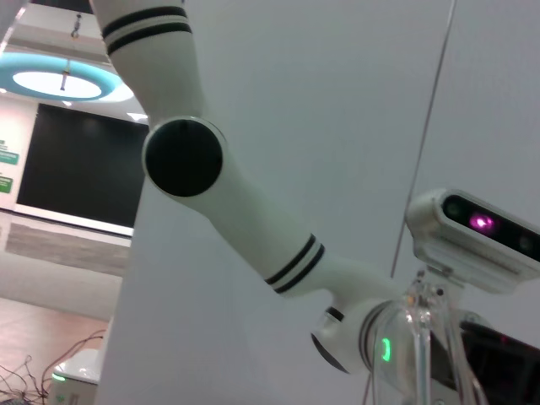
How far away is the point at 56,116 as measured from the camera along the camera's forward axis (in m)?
5.002

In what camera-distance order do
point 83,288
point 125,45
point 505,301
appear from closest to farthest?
point 125,45
point 505,301
point 83,288

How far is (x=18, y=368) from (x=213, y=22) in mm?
2496

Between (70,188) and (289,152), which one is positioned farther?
(70,188)

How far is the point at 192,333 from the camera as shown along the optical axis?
0.748 meters

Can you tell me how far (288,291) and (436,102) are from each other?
411 millimetres

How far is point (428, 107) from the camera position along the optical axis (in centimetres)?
72.5

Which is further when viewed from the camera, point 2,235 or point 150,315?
point 2,235

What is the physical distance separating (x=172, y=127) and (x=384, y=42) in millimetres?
445

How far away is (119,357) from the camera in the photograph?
29.87 inches

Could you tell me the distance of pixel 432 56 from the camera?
2.377 feet

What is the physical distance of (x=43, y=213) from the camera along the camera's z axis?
4.996 m

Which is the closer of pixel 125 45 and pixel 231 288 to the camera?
pixel 125 45

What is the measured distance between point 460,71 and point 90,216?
4731mm

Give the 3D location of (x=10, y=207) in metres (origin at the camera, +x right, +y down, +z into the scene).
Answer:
(-2.578, 0.031, 5.015)

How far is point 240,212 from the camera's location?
1.377ft

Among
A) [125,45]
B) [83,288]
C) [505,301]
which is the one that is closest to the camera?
[125,45]

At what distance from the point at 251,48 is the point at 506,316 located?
52.3cm

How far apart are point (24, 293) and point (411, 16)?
380.7 cm

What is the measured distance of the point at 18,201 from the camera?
5010 mm

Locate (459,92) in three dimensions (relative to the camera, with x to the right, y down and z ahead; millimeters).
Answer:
(258, -158, 724)

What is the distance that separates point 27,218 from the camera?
513.1cm

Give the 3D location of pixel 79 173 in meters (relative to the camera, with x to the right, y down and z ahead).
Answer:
(-1.896, -0.304, 4.975)
